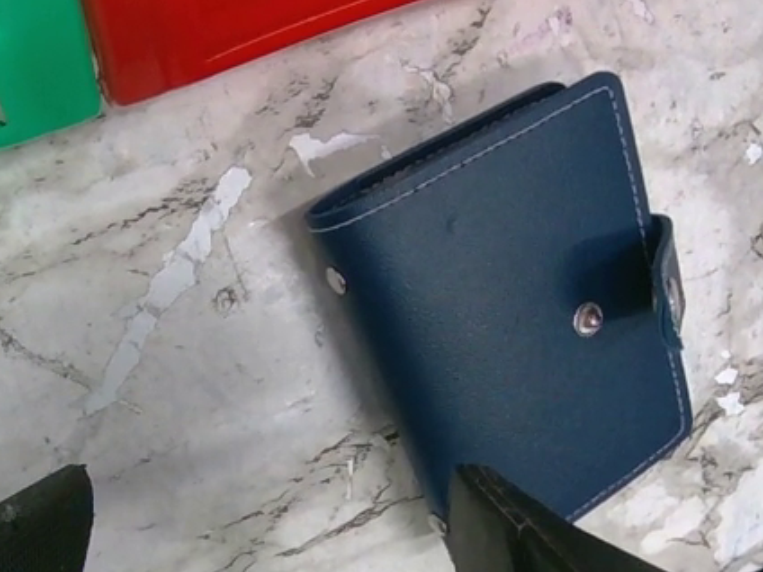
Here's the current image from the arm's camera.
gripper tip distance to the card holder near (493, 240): 74 millimetres
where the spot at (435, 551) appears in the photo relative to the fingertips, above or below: below
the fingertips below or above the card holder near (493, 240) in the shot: below
